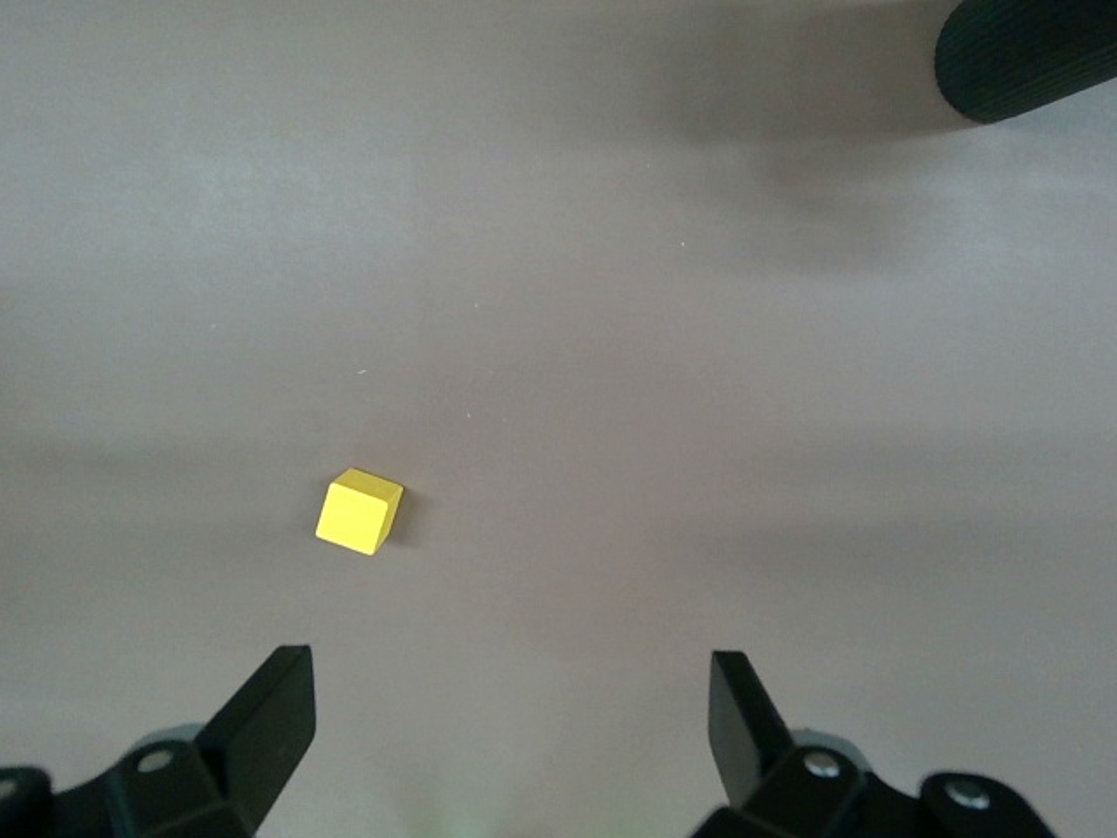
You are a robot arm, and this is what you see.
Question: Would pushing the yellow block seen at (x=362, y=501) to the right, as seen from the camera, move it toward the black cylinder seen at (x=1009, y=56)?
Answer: yes

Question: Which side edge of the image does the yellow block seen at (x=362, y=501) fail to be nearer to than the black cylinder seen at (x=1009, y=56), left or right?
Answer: right

